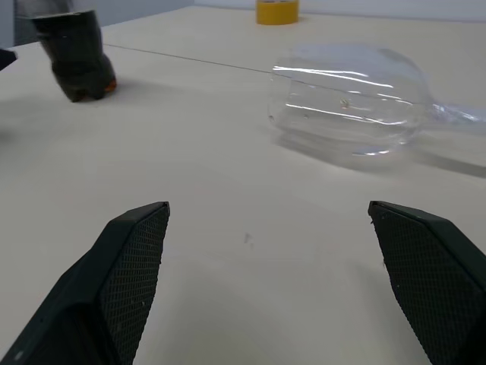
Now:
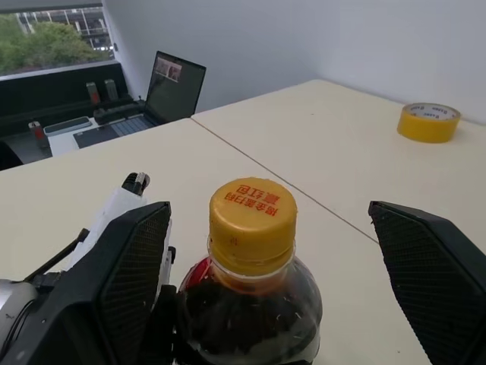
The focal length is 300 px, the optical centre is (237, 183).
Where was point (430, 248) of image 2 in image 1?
on the gripper
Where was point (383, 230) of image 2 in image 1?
on the gripper
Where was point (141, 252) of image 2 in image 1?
on the gripper
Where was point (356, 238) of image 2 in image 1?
[219, 71]
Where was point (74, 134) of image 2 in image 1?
out of view
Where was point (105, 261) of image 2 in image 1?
on the gripper
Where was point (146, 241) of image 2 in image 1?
on the gripper
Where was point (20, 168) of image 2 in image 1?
out of view
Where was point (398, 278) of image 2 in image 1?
on the gripper
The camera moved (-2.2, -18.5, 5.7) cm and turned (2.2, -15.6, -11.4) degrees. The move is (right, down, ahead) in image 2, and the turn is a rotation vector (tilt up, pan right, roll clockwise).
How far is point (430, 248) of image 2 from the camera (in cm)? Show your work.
Same point in image 1: it moves with the camera, so can't triangulate
Depth ≈ 7.2 cm
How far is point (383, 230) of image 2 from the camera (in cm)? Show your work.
Same point in image 1: it moves with the camera, so can't triangulate
Depth ≈ 9.5 cm
